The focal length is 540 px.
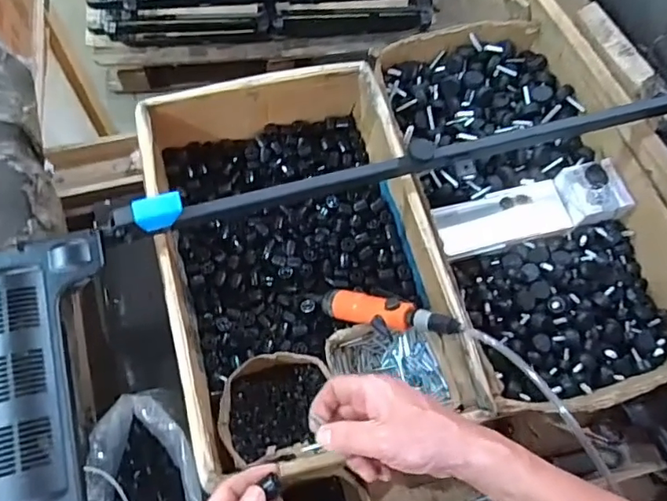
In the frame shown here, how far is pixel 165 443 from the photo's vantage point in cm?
62.2

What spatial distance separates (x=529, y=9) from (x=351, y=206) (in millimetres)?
456

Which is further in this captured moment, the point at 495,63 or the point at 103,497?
the point at 495,63

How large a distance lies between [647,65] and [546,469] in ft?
2.421

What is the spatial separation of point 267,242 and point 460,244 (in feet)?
1.172

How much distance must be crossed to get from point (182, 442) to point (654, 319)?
0.658 m

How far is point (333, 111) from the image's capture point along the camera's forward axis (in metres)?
0.890

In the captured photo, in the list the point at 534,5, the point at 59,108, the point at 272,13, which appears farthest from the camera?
the point at 272,13

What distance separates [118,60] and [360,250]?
1.240 meters

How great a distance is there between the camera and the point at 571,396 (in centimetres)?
73.8

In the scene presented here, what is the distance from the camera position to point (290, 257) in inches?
32.46

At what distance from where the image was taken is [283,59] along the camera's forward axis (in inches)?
66.47

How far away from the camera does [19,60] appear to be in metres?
0.792

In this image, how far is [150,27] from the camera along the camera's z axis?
1.619 m

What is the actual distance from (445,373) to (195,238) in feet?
1.343

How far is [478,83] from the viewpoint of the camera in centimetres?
91.4

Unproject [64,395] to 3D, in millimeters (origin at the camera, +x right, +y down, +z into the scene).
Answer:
(-276, 149, 543)

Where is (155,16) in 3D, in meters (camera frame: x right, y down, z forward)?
(-0.535, -0.700, 1.595)

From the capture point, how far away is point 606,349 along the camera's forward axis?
0.779 meters

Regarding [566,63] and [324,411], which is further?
[566,63]

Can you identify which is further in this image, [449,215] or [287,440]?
[449,215]

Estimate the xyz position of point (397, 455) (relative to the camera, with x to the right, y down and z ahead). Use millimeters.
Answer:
(53, 170, 455)

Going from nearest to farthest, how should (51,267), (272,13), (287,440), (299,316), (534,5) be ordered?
(51,267) < (287,440) < (299,316) < (534,5) < (272,13)
